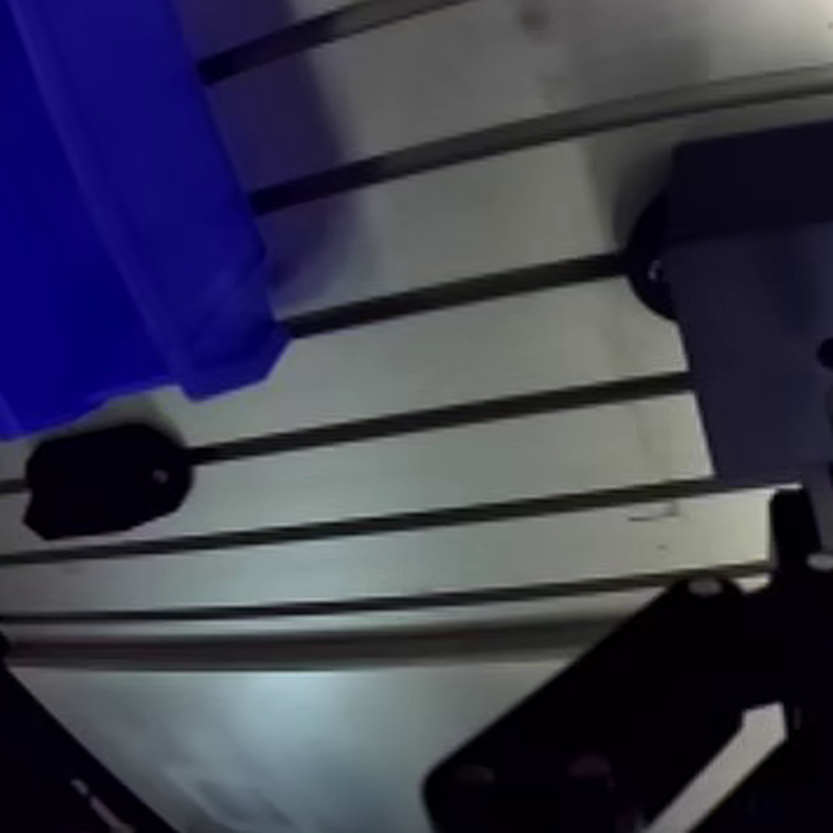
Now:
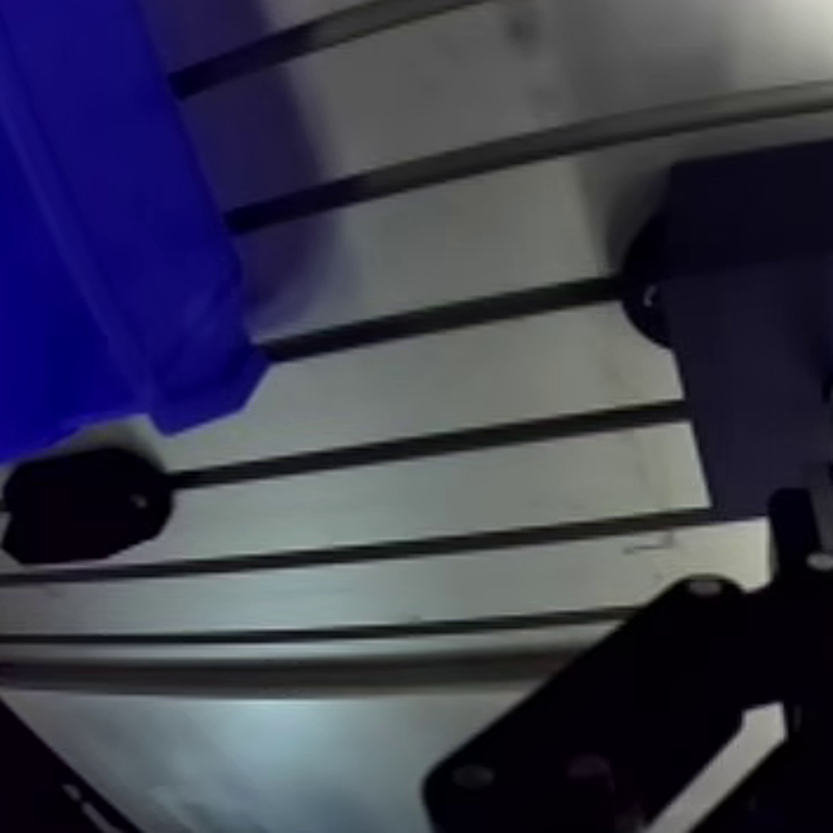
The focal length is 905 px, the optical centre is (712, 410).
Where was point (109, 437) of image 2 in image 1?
[131, 414]
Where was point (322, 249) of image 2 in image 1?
[341, 229]
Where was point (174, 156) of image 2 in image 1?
[202, 138]
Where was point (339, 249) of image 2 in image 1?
[357, 229]
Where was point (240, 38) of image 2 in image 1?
[266, 27]
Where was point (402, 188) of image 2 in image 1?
[419, 170]
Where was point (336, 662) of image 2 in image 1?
[349, 635]
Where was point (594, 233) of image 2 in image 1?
[602, 211]
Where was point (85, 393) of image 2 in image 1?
[111, 367]
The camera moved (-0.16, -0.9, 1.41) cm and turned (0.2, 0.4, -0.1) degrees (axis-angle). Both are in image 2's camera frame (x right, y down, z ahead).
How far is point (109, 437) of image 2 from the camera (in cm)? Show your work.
In image 1: (131, 414)
Lens distortion: too large to triangulate
Depth: about 31.5 cm
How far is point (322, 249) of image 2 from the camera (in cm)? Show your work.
In image 1: (341, 229)
Lens distortion: too large to triangulate
Depth: about 26.7 cm
